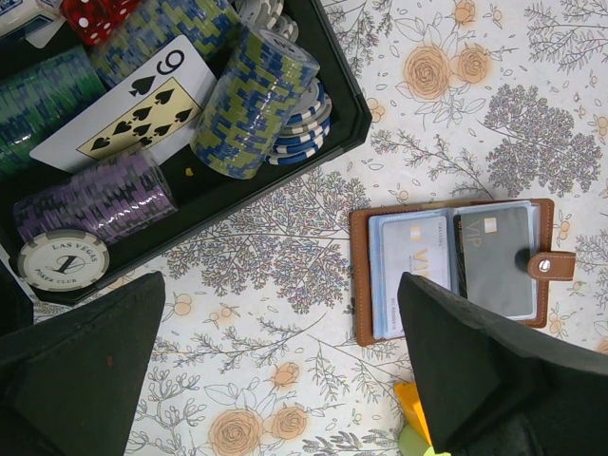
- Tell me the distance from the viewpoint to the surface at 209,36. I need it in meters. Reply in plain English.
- The depth of the surface at 209,36 is 0.19 meters.
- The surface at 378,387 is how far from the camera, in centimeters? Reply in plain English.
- The camera sees the surface at 378,387 at a depth of 33 centimeters.
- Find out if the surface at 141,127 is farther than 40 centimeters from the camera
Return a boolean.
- false
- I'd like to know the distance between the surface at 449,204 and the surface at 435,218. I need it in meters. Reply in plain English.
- From the surface at 449,204 to the surface at 435,218 it is 0.02 meters.
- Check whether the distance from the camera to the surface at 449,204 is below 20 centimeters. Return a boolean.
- false
